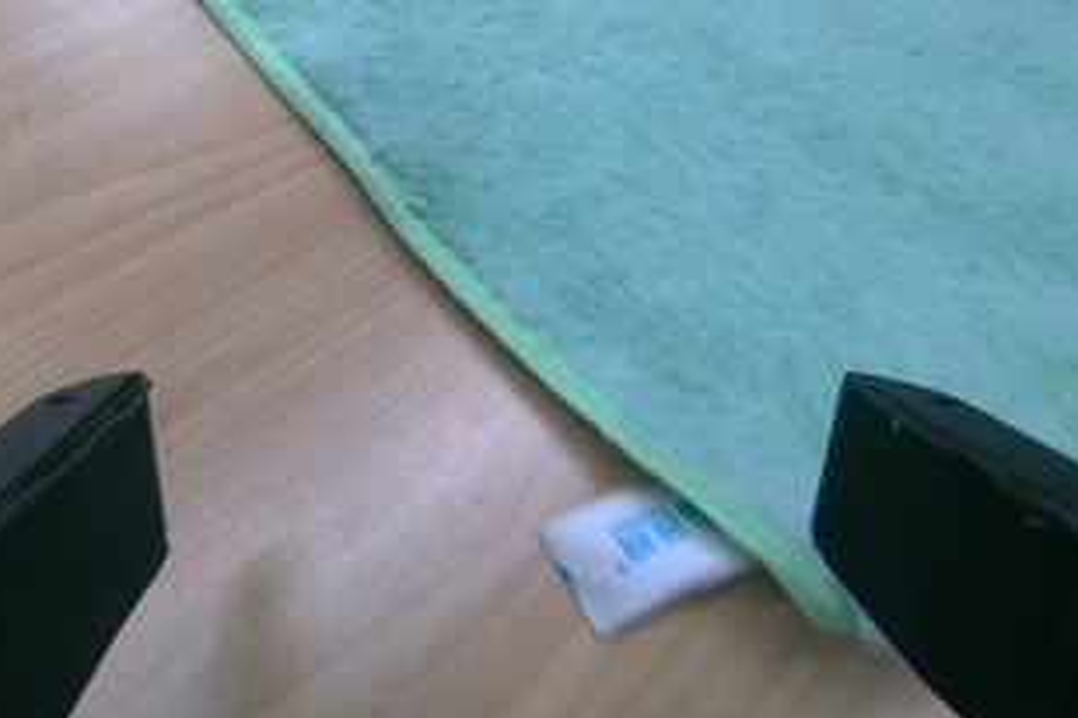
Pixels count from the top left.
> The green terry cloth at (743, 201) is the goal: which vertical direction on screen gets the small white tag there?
Up
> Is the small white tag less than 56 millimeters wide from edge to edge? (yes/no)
Yes
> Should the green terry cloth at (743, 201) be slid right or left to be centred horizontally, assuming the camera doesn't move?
Left
